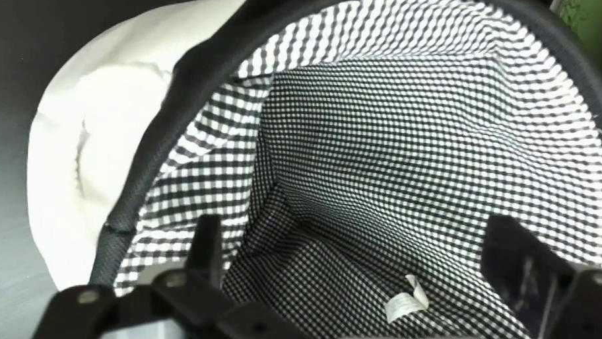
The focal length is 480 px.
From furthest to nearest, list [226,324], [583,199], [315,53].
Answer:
[583,199] > [315,53] > [226,324]

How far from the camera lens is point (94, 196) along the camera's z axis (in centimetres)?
32.2

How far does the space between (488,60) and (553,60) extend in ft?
0.161

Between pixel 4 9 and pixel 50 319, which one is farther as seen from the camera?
pixel 4 9

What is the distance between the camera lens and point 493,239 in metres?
0.159

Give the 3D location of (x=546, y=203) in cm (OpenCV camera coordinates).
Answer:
(17.9, 2.6, 37.4)

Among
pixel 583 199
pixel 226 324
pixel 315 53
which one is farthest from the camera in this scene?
pixel 583 199

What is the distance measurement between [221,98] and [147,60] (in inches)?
2.29

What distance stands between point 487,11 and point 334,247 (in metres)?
0.375

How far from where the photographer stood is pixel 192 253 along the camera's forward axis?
12.8cm

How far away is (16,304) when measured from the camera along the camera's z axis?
1.889ft

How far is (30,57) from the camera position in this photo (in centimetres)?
54.3

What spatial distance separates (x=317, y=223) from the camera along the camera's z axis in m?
0.636

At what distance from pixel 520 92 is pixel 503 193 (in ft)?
0.337

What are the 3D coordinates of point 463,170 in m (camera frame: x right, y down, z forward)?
(0.137, 0.001, 0.426)

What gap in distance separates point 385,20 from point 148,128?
0.125 metres

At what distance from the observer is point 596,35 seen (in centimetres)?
113.2

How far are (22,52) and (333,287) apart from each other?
447 millimetres

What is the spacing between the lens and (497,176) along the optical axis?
0.400 meters

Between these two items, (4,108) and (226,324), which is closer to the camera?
(226,324)

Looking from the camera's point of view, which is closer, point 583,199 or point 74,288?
point 74,288

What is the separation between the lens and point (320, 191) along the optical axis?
0.583 m

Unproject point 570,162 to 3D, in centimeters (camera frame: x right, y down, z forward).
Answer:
(17.7, -0.5, 33.7)
